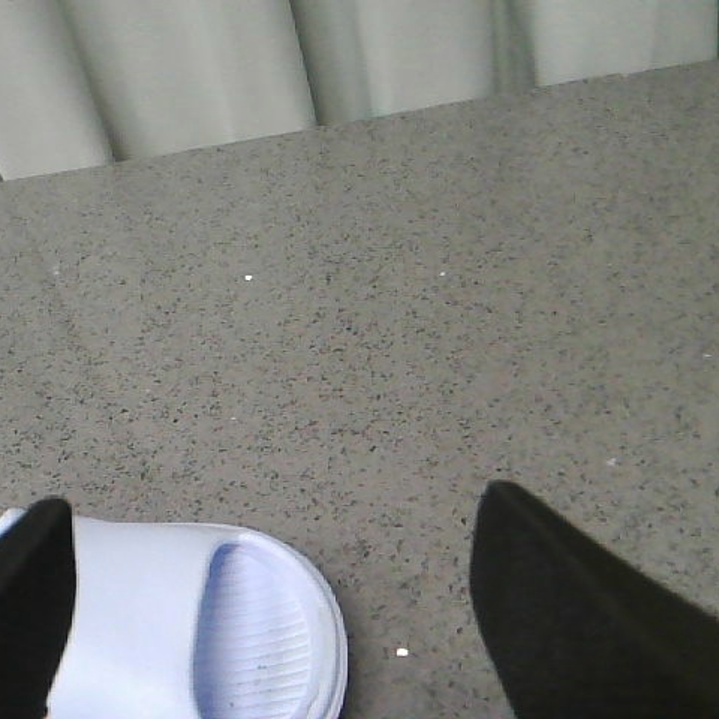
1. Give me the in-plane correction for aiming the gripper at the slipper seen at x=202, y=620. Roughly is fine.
Left: 2 centimeters; down: 11 centimeters
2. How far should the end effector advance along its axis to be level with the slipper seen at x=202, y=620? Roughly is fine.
11 centimeters
